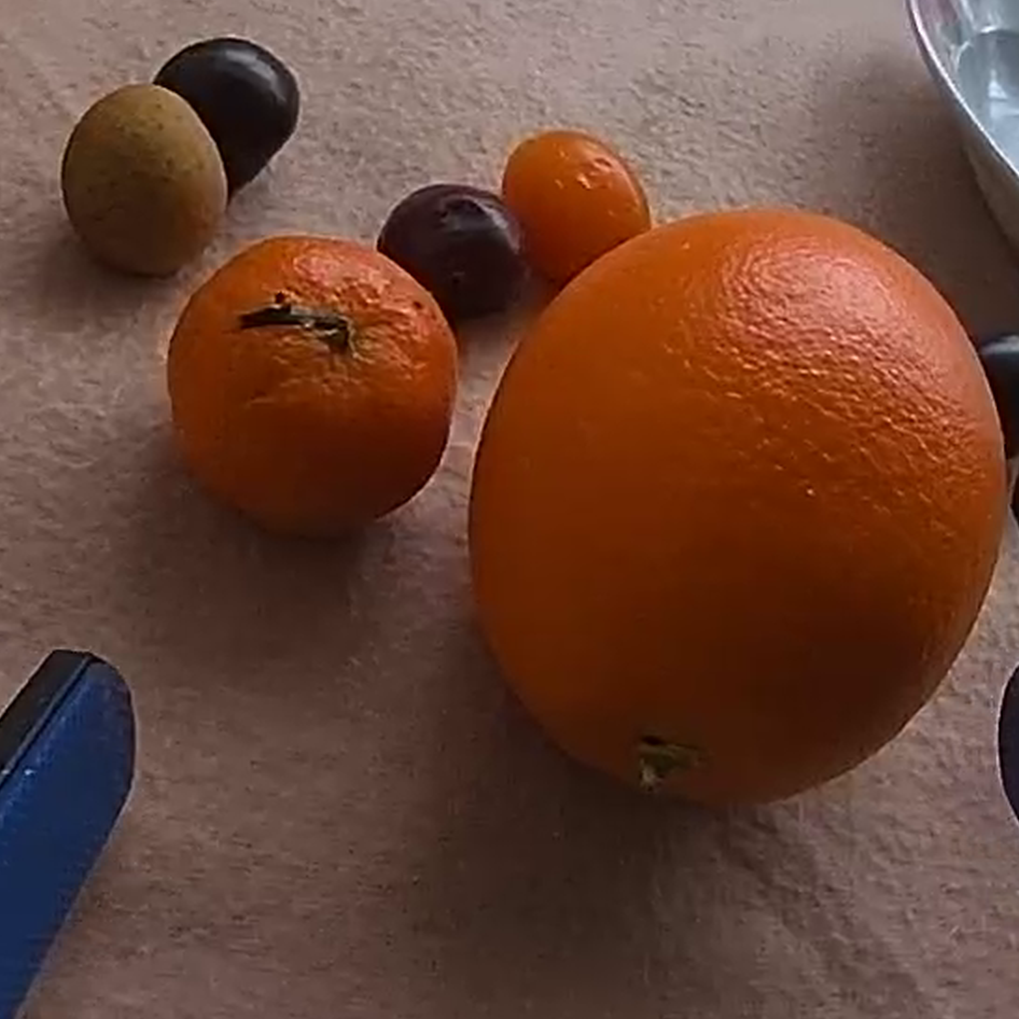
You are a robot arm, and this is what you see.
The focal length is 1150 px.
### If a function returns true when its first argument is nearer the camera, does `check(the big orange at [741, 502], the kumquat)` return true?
Yes

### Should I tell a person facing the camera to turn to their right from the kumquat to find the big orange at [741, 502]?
No

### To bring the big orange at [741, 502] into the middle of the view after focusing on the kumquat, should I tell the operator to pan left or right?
Right

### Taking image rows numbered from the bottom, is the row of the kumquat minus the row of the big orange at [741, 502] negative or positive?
Positive

